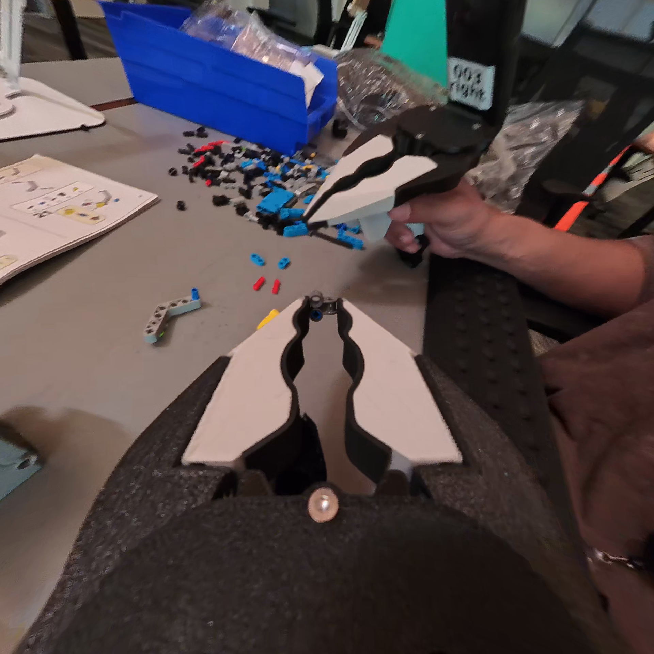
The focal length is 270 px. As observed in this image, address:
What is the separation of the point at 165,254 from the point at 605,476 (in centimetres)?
39.2

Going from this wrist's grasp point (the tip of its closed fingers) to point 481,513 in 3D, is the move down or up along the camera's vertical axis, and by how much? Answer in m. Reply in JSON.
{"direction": "down", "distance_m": 0.051}

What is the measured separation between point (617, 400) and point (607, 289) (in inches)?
5.70

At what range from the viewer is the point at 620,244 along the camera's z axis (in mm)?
299

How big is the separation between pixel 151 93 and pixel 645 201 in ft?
17.052

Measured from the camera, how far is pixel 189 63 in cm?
37.2

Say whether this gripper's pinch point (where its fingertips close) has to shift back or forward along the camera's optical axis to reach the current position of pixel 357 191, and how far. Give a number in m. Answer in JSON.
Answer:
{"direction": "forward", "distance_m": 0.041}

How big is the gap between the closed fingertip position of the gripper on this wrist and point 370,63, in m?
0.683

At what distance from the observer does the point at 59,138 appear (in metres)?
0.319

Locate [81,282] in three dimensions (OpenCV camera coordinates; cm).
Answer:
(-18.5, -3.4, 20.7)

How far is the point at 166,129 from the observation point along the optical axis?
39.5cm

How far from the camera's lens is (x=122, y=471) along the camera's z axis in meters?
0.060

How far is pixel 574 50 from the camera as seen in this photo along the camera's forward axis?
0.966 m

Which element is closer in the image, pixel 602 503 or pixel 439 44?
pixel 602 503

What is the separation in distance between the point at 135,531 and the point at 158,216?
11.79 inches

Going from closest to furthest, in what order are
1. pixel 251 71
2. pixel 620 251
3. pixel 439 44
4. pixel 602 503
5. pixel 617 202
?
pixel 602 503
pixel 620 251
pixel 251 71
pixel 439 44
pixel 617 202

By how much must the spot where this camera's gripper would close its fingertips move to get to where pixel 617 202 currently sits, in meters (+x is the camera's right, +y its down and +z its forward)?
(3.506, -1.487, 3.156)

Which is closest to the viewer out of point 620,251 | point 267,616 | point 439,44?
point 267,616

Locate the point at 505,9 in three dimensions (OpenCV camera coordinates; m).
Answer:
(0.100, -0.178, 0.154)

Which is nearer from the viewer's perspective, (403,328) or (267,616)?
(267,616)

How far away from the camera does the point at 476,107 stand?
21.2cm

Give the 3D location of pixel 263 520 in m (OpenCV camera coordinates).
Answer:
(-0.011, 0.035, 0.049)

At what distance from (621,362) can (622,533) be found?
12.6 cm

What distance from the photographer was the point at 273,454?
0.068 meters

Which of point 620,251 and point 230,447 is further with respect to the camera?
point 620,251

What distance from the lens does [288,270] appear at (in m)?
0.270

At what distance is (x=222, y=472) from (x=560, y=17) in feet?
23.539
